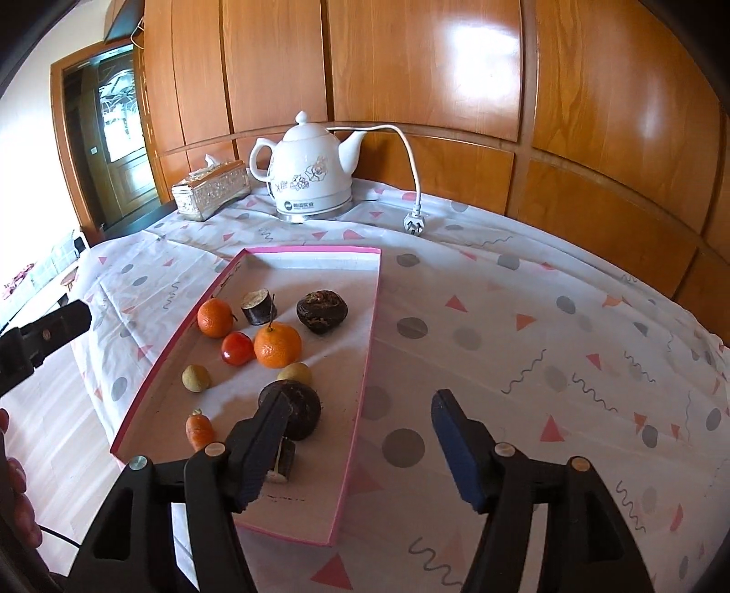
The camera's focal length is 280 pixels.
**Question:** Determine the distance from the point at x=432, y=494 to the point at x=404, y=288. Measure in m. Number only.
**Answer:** 0.216

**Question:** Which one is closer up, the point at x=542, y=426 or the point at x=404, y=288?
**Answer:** point at x=542, y=426

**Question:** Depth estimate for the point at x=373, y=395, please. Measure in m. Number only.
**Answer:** 0.217

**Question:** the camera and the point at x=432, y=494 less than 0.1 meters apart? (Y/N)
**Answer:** N

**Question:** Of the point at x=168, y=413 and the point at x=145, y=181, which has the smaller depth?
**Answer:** point at x=168, y=413

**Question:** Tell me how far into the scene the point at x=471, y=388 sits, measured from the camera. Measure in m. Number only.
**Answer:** 0.220

